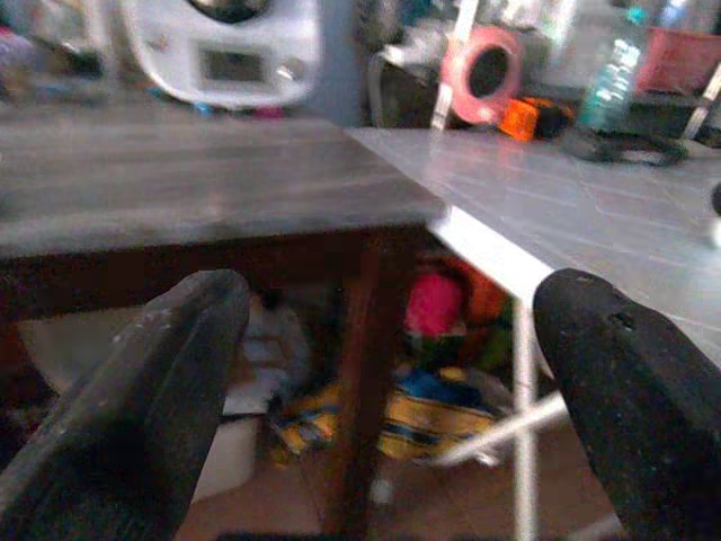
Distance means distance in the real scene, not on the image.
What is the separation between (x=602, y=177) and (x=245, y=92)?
52.3 cm

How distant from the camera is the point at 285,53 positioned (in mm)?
701

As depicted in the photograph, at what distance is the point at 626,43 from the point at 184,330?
37.23 inches

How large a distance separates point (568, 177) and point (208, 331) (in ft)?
2.028

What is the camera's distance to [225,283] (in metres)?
0.090

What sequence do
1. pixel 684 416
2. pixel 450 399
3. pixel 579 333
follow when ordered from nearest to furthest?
pixel 684 416 → pixel 579 333 → pixel 450 399

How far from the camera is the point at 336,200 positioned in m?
0.437

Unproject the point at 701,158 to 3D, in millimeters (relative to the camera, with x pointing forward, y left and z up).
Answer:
(830, -606, 208)

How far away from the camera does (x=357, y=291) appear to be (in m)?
0.523

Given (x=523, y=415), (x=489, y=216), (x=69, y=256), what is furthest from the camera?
(x=523, y=415)

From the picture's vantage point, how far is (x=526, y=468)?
71.2cm

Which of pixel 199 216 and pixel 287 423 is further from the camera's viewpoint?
pixel 287 423

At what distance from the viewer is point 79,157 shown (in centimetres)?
45.4

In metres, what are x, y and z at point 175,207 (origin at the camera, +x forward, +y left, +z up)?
(0.379, 0.161, 0.054)

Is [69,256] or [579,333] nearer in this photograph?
[579,333]

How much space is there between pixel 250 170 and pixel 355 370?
0.884 ft

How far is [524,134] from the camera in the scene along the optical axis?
760 mm

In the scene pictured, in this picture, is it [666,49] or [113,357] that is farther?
[666,49]

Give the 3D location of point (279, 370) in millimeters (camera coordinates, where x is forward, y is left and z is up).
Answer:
(849, 163, -182)

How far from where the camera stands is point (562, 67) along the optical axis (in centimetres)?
82.2

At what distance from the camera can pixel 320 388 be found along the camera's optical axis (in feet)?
3.051

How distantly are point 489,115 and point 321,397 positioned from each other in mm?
606

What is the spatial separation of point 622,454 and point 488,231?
36.7cm
